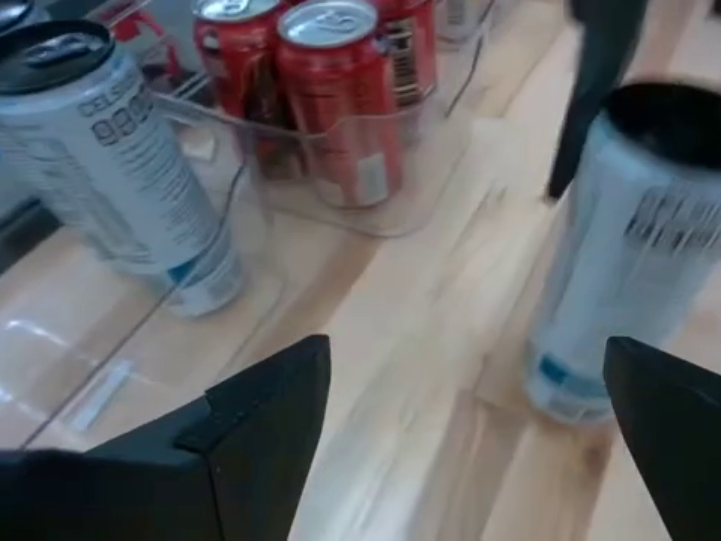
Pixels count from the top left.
If the camera fired its flash, would the red can seen at (236, 35) catch more of that light than the silver can seen at (627, 271)? -> no
When shrinking the frame from the left edge only, which survives the crop longest, the red can seen at (236, 35) or the silver can seen at (627, 271)? -> the silver can
After turning the image 90 degrees clockwise, is the silver can seen at (627, 271) above or below the red can seen at (236, 35)? -> below
